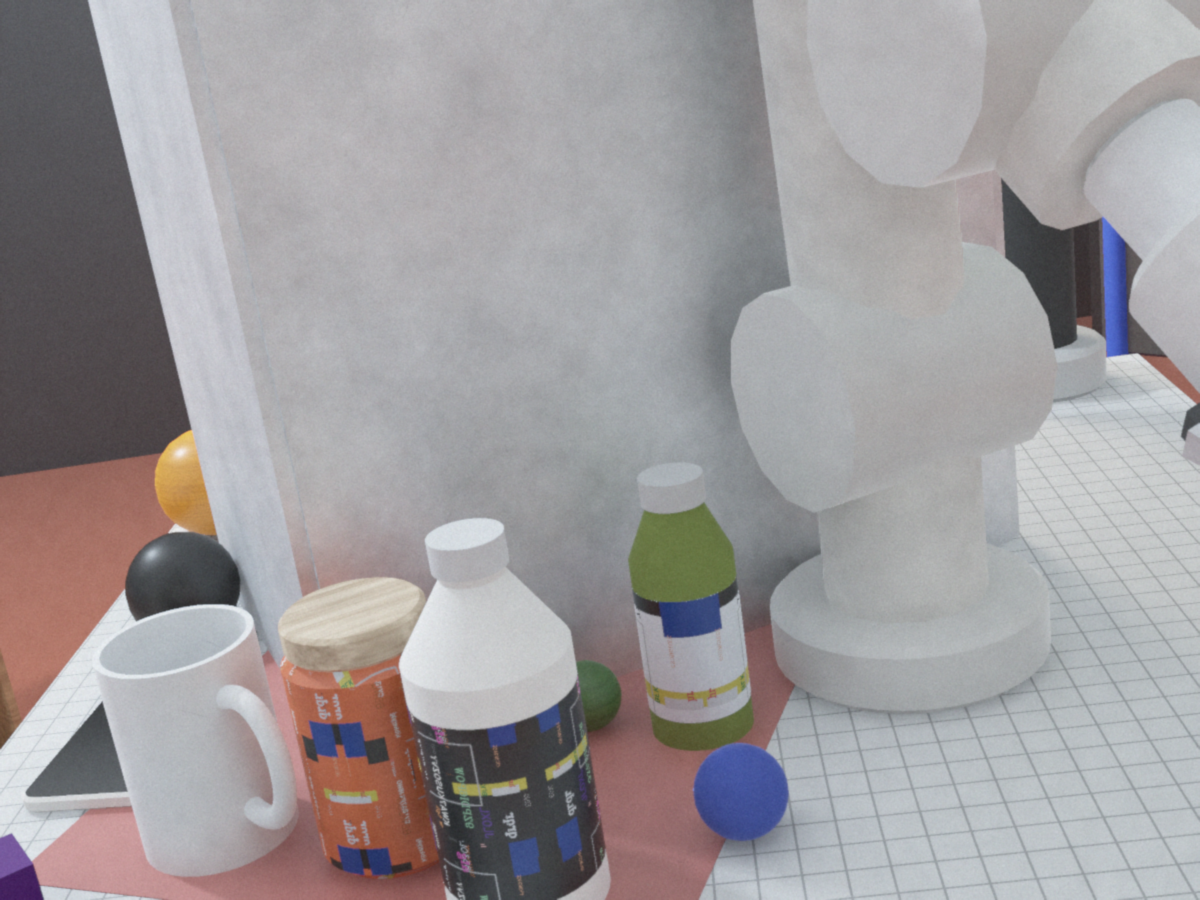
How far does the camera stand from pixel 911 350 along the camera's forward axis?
0.663 m

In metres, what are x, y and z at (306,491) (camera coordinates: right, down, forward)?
(-0.134, 0.019, 0.687)

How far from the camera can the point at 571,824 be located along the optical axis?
0.580 meters

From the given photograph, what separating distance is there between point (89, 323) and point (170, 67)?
3.503 metres

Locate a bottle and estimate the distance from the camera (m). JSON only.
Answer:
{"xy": [501, 730], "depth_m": 0.556}

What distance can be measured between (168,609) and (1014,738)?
18.75 inches

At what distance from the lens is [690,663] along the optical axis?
686 millimetres

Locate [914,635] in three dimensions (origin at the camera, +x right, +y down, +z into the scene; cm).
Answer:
(14.8, 8.7, 70.5)

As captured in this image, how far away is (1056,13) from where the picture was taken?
497 millimetres

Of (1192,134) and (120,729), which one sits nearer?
(1192,134)

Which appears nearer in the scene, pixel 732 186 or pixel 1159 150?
pixel 1159 150

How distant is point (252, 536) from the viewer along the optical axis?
80.8cm

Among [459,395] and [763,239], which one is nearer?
[459,395]

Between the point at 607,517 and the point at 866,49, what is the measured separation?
0.292 m

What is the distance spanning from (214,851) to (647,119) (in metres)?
0.388

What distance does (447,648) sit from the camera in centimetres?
55.6

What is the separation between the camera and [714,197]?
73.7 cm

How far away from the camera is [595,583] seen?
0.762m
